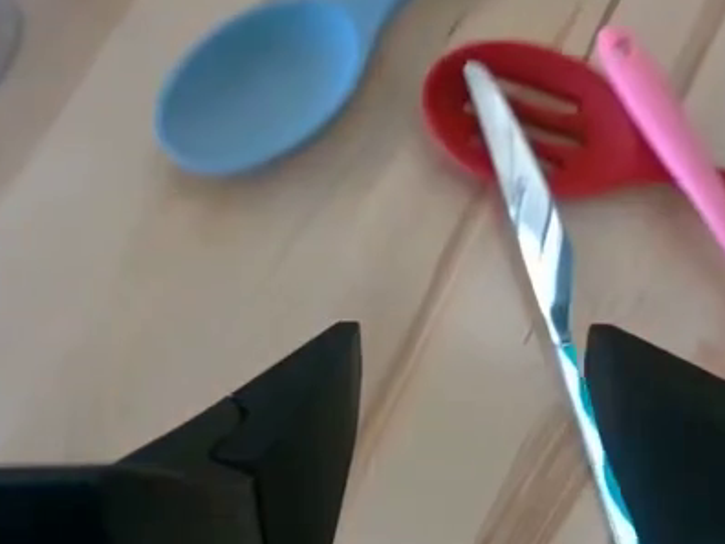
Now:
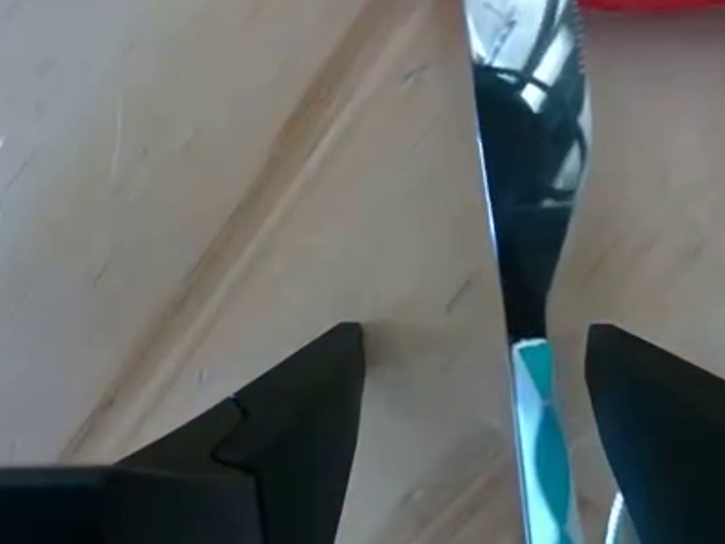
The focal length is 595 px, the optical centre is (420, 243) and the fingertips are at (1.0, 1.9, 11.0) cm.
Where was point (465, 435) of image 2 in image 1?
[543, 408]
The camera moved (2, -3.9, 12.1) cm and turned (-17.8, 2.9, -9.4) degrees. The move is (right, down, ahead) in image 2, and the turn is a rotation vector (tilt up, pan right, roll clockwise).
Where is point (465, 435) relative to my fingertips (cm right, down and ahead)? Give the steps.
In image 1: (543, 408)
Lens distortion: small
Without the rotation = (543, 408) rotated by (17.8, -2.9, 9.4) degrees = (495, 234)
Parallax in y = 234 − 435 = -201 px
Pixels from centre = 234 − 243 = -9 px
Depth = (focal length × move down − pixels from centre × move ahead) / parallax = (595 × (-3.9) − (-9) × 12.1) / (-201) = (-2320.5 − (-108.9)) / (-201) = -2211.6 / (-201) = 11.0 cm
Right of the camera = (x − centre x) × depth / focal length = (465 − 420) × 11.0 / 595 = 0.8 cm
Down from the camera = (y − centre y) × depth / focal length = (435 − 243) × 11.0 / 595 = 3.5 cm
From the fingertips = (right, down, depth) − fingertips = (0.8, 3.5, 11.0) − (1.0, 1.9, 11.0) = (-0.2, 1.6, 0.0) cm
Between the fingers? maybe
